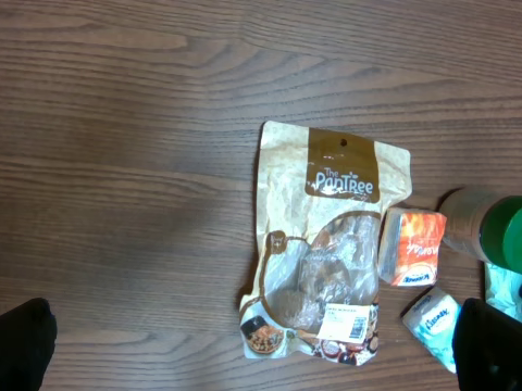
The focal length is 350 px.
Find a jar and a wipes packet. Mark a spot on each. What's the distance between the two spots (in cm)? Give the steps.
Jar: pixel (511, 229), depth ≈ 28.6 cm
Wipes packet: pixel (430, 319), depth ≈ 35.6 cm
Difference across the image ≈ 10.2 cm
Depth difference = 35.6 - 28.6 = 7.0 cm
Distance = √(difference across the image² + depth difference²) = √(10.2² + 7.0²) = 12.4 cm
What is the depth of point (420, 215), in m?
0.334
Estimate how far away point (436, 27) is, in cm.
34.0
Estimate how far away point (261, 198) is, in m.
0.328
